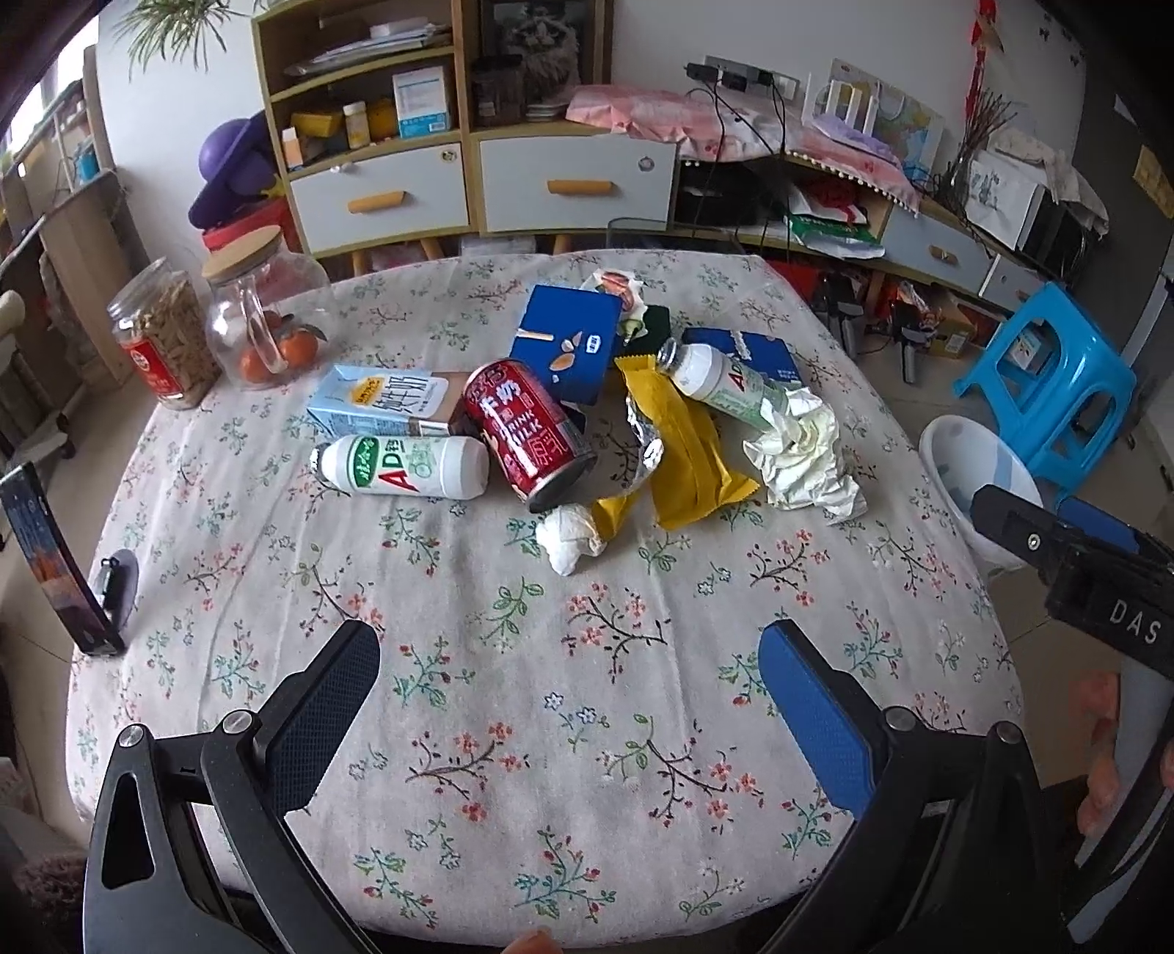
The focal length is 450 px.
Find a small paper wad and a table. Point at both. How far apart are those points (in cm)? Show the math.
Small paper wad: pixel (569, 536), depth ~ 25.1 cm
Table: pixel (456, 749), depth ~ 19.8 cm
Offset in the image plane ~ 12.2 cm
Depth offset = 25.1 - 19.8 = 5.3 cm
Total distance = sqrt(offset in the image plane**2 + depth offset**2) = sqrt(12.2**2 + 5.3**2) = 13.3 cm
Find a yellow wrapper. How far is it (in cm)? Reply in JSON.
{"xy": [690, 456], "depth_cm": 27.0}
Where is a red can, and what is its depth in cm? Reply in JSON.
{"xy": [533, 434], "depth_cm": 25.0}
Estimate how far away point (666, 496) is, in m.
0.266
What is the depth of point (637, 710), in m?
0.215
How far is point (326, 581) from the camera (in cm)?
24.8
